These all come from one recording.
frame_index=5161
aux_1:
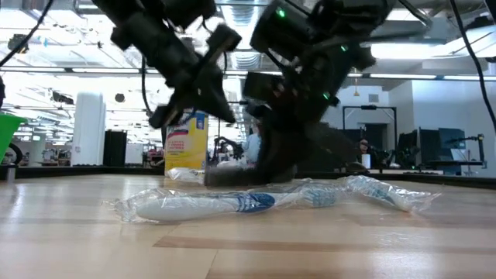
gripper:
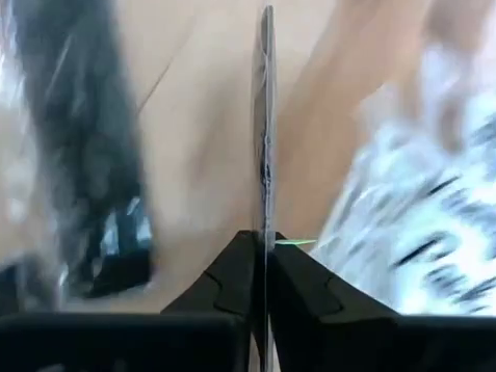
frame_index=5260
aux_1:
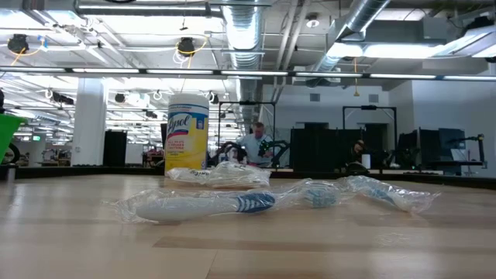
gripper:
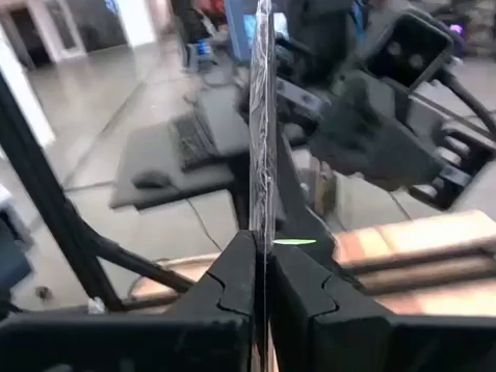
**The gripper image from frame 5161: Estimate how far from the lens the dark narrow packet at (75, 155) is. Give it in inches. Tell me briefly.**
Around 4.0 inches.

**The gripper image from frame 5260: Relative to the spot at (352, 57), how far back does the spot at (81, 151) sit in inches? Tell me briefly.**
About 129.4 inches.

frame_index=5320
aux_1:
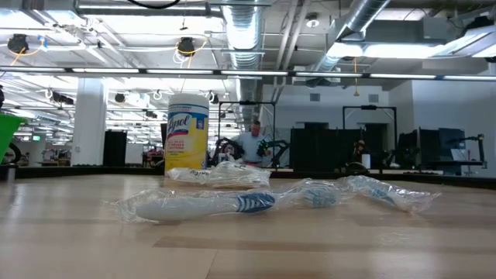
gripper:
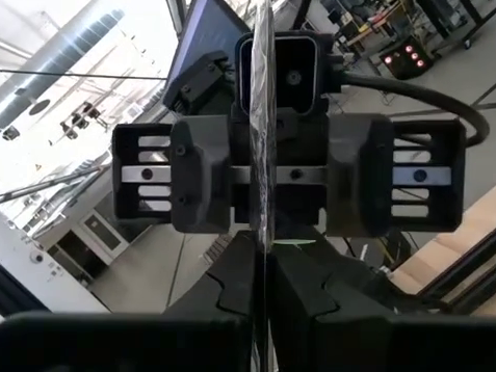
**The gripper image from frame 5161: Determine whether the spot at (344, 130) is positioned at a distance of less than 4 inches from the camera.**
No.

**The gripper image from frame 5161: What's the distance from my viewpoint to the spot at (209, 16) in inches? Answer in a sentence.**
Its depth is about 4.8 inches.

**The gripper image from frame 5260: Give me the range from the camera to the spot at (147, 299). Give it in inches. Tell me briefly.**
26.8 inches from the camera.

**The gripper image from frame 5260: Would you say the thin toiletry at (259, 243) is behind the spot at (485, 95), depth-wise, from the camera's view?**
No.

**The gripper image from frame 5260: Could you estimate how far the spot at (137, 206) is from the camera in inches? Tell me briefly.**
Around 36.4 inches.

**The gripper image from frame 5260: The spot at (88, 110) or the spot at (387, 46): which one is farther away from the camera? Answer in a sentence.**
It's the spot at (88, 110).

